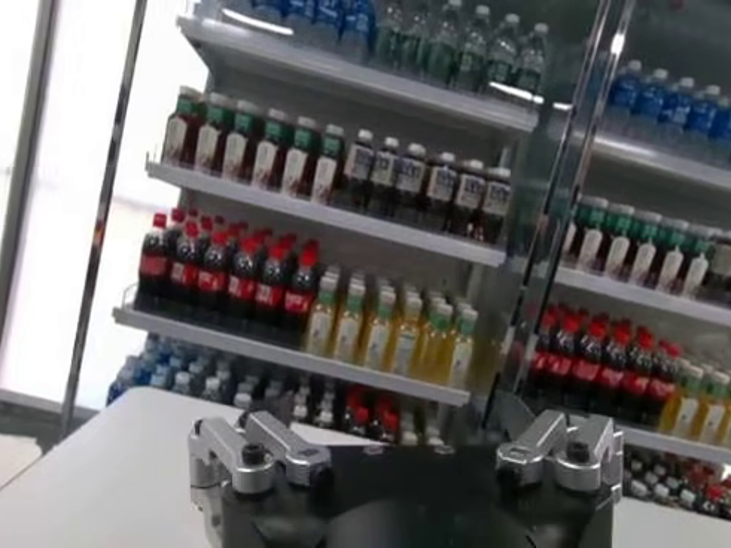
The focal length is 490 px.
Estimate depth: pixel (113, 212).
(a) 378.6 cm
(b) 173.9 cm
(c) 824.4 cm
b
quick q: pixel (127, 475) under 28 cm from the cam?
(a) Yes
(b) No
b
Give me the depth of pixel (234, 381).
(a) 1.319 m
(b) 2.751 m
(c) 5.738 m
a
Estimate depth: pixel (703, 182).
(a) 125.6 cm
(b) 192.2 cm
a
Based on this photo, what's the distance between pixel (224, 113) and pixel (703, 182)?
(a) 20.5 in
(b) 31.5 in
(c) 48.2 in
c
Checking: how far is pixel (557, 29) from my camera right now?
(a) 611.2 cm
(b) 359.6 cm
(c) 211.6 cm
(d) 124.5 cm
d
